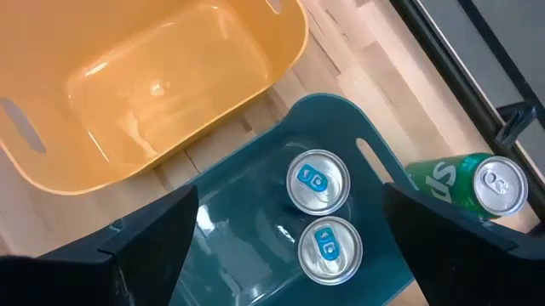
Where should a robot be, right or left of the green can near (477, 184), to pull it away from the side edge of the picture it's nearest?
left
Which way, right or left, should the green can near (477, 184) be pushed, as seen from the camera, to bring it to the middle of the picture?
left
